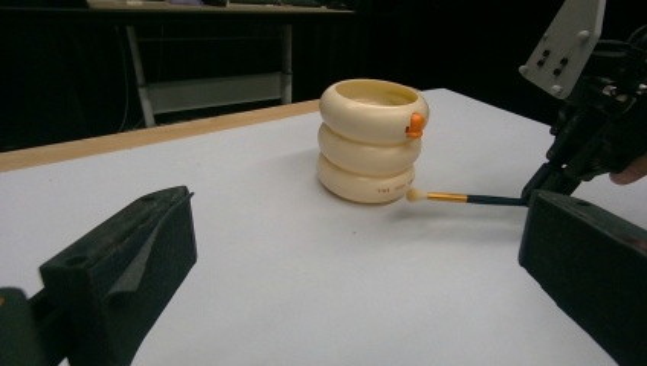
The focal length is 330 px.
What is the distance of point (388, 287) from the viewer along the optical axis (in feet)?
0.80

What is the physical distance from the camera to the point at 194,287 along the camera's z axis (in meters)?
0.23

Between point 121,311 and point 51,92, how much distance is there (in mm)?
1628

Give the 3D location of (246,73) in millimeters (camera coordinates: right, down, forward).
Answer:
(-410, -581, 1753)

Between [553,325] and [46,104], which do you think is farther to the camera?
[46,104]

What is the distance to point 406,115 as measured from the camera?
0.918ft

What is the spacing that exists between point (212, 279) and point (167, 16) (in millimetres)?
1004

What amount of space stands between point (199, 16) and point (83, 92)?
750mm

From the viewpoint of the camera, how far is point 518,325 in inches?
8.78

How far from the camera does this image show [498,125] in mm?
535

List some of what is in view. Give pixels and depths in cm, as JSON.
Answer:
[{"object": "small orange knob", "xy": [415, 124], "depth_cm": 28.0}]

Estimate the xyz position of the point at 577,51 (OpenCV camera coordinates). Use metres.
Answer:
(0.161, -0.084, 0.208)

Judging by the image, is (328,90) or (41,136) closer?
(328,90)

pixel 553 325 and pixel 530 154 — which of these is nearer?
pixel 553 325

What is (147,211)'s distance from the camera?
73mm

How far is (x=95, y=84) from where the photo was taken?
4.624ft

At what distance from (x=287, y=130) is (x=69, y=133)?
1.34 metres

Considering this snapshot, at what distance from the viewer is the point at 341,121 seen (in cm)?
28.8
